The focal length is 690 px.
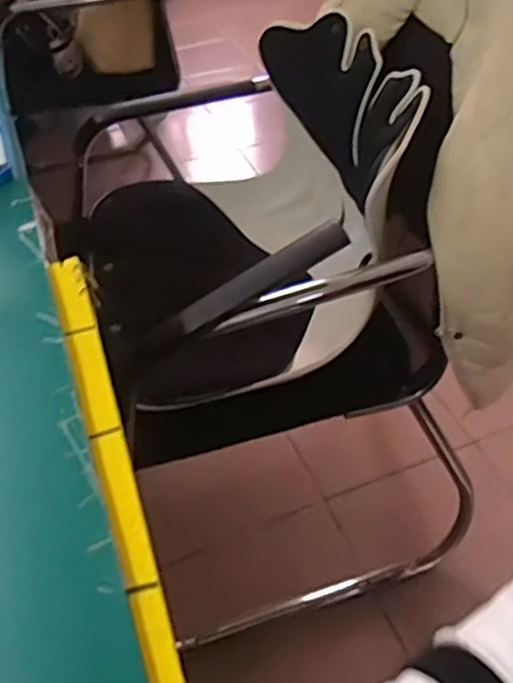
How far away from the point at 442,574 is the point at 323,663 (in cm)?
22.1

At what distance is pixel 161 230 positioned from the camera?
1051mm

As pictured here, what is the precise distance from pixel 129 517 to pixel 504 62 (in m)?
0.54

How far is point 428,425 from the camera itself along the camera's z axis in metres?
1.08

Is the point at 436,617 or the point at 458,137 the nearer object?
the point at 458,137

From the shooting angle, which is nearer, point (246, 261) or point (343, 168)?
point (343, 168)

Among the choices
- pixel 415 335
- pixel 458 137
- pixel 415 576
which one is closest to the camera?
pixel 458 137

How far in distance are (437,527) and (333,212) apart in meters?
0.52

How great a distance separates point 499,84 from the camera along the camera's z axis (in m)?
0.64

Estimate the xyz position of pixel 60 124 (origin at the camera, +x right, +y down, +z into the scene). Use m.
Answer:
(-0.676, -0.749, 2.297)

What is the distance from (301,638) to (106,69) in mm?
1218

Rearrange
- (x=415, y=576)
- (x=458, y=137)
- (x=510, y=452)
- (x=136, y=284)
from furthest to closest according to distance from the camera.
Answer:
1. (x=510, y=452)
2. (x=415, y=576)
3. (x=136, y=284)
4. (x=458, y=137)

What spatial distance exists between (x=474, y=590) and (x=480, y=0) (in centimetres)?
85.2

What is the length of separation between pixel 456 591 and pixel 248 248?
0.61m

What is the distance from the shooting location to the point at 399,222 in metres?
1.00

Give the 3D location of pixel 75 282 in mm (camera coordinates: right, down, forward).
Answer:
(-126, -43, 479)

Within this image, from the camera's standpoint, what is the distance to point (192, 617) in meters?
1.07

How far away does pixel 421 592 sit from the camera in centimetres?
109.8

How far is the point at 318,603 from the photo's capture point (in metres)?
1.10

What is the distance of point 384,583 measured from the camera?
1.11m

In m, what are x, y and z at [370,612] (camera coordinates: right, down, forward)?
(0.173, 0.401, 1.097)

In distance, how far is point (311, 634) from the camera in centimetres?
107.5

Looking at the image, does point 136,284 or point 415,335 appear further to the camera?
point 136,284
